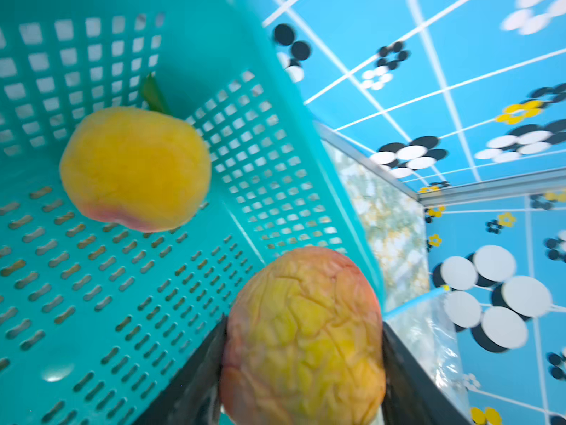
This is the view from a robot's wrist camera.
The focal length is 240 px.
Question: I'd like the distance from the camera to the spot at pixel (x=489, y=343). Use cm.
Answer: ~53.2 cm

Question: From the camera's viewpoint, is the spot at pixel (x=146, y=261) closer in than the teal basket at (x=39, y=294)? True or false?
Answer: false

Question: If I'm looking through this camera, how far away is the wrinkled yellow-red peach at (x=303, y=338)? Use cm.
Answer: ~7.5 cm

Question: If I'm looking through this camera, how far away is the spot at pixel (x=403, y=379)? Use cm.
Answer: ~7.0 cm

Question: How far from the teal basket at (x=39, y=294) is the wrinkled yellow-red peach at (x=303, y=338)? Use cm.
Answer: ~16.8 cm

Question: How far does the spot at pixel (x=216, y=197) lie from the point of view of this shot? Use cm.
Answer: ~23.1 cm

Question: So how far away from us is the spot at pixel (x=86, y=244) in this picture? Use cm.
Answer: ~16.8 cm

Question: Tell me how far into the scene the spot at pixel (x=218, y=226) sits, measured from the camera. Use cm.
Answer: ~23.0 cm

